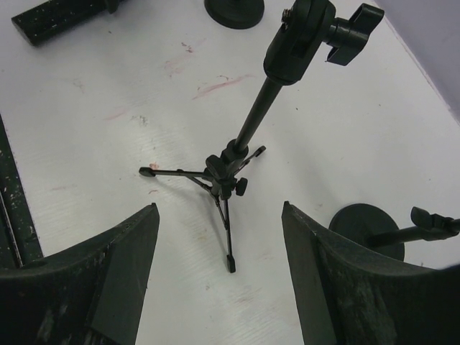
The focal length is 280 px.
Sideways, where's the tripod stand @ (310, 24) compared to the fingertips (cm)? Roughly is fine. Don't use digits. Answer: right by four centimetres
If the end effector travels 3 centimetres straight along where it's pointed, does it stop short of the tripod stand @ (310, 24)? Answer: yes
